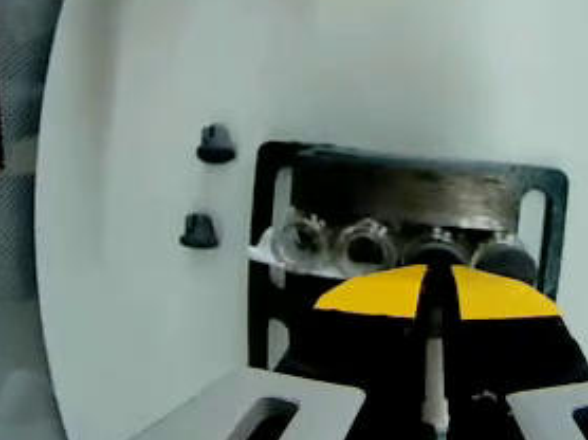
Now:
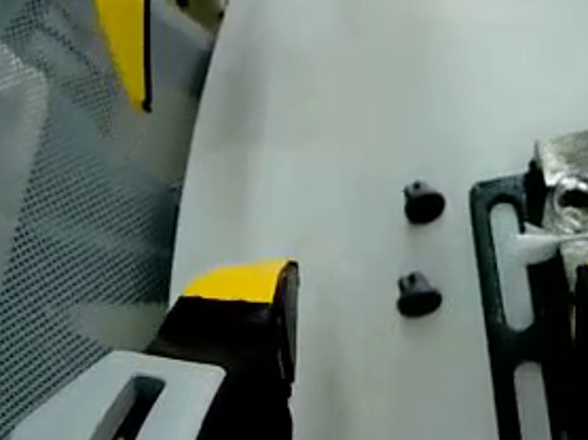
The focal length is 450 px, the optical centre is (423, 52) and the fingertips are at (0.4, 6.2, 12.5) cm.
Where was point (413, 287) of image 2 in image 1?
[191, 231]
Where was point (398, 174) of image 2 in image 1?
[207, 113]
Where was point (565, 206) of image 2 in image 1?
[295, 236]
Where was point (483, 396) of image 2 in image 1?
[238, 329]
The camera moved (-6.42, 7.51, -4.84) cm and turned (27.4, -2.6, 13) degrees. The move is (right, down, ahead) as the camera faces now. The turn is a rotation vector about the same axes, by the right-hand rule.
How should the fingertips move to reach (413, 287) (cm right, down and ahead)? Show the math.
Match in image 1: (191, 231)
Lens distortion: too large to triangulate
Depth by eye: about 16.2 cm
Right of the camera: about -0.4 cm
Down from the camera: about 9.3 cm
From the fingertips = (right, down, depth) - fingertips = (-0.4, 9.3, 16.2) - (0.4, 6.2, 12.5) = (-0.8, 3.1, 3.7) cm
Between the fingers? no
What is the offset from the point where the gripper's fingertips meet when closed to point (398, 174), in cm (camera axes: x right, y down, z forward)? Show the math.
Match in image 1: (207, 113)
Lens distortion: large, but it has little effect on this depth
With the camera's turn undone = (207, 113) rotated by (-27.4, 2.6, -13) degrees = (235, 423)
Disparity in y = 423 - 174 = 249 px
Pixels from centre = 423 - 52 = 371 px
Depth = (focal length * move down - pixels from centre * move ahead) / disparity = (450 * 7.51 - 371 * (-4.84)) / 249 = (3379.5 - (-1795.64)) / 249 = 5175.14 / 249 = 20.8 cm
Right of the camera: about -1.2 cm
Down from the camera: about 5.8 cm
From the fingertips = (right, down, depth) - fingertips = (-1.2, 5.8, 20.8) - (0.4, 6.2, 12.5) = (-1.6, -0.4, 8.3) cm
Between the fingers? no
